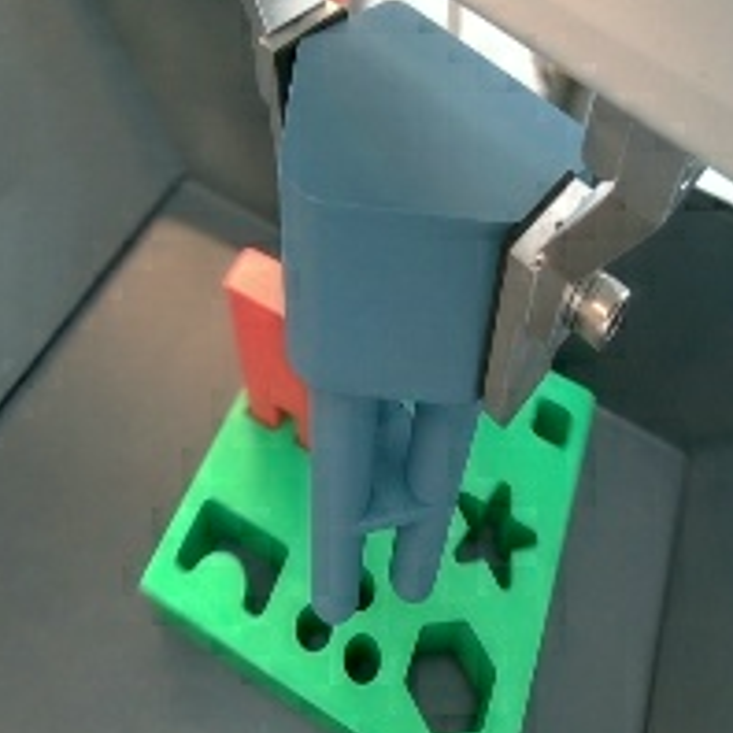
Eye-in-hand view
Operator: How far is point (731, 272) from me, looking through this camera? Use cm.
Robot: 38.4 cm
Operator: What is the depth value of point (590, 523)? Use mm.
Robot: 427 mm
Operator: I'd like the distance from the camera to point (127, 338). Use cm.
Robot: 48.5 cm
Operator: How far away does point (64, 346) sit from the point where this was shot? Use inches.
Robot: 18.8 in
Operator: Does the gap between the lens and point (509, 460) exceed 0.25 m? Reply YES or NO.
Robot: YES
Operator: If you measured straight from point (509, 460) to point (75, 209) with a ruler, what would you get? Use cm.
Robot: 39.3 cm
